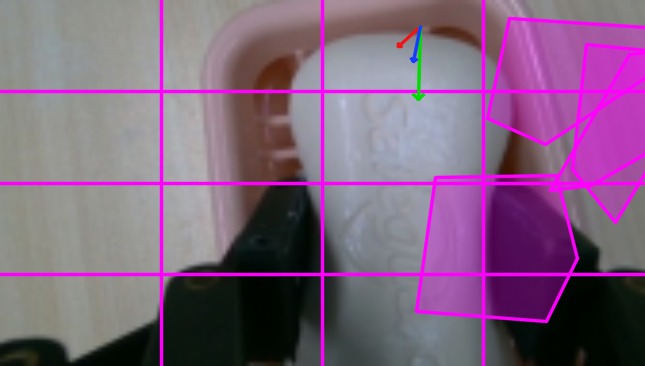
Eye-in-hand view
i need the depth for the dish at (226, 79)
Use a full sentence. The photo places the dish at (226, 79) at a depth of 106 mm.
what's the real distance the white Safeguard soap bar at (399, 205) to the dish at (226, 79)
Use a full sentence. From the white Safeguard soap bar at (399, 205) to the dish at (226, 79) it is 59 mm.
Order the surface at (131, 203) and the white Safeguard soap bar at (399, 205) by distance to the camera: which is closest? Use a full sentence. The surface at (131, 203) and the white Safeguard soap bar at (399, 205) differ in depth, and the closer of them is the white Safeguard soap bar at (399, 205).
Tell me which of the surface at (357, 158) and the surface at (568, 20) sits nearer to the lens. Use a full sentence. Of the surface at (357, 158) and the surface at (568, 20), the camera is closer to the surface at (357, 158).
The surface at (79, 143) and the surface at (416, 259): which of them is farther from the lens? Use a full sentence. Between the surface at (79, 143) and the surface at (416, 259), the one lying at greater depth is the surface at (79, 143).
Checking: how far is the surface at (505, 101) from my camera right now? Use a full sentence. From the lens, the surface at (505, 101) is about 81 mm away.
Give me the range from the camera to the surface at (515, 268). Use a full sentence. From the viewpoint of this photo, the surface at (515, 268) is 73 mm away.
